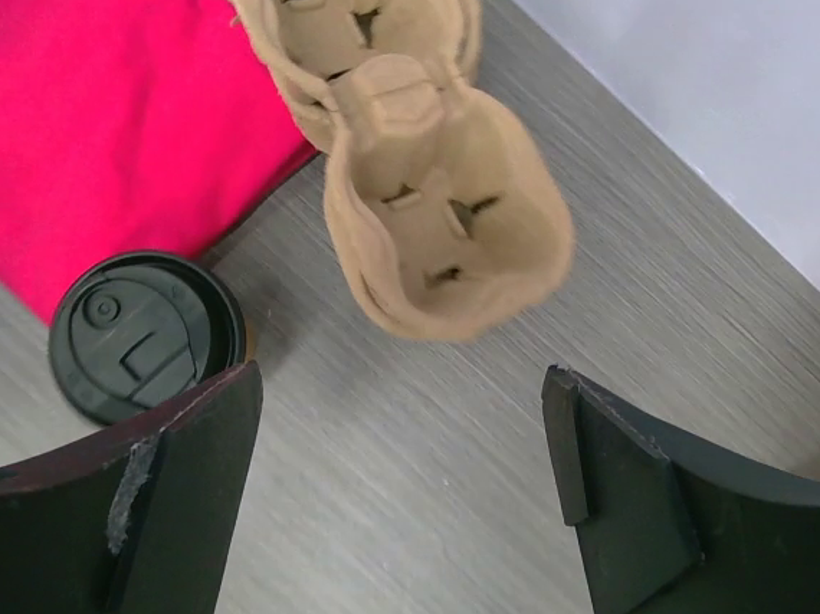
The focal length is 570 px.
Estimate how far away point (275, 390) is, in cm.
35.3
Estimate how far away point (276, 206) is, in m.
0.360
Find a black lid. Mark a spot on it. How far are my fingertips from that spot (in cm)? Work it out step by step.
Where the fingertips would meet: pixel (403, 382), depth ≈ 14.9 cm
Black lid: pixel (147, 325), depth ≈ 25.1 cm
Forward = object depth - fingertip depth = 25.1 - 14.9 = 10.2 cm
Right of the fingertips ≈ -11.6 cm
Down from the fingertips ≈ -1.3 cm
Distance = √(forward² + right² + down²) = √(10.2² + (-11.6)² + (-1.3)²) = 15.5 cm
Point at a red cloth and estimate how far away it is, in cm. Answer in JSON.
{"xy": [121, 124], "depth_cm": 33.2}
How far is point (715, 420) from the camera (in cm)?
37.0
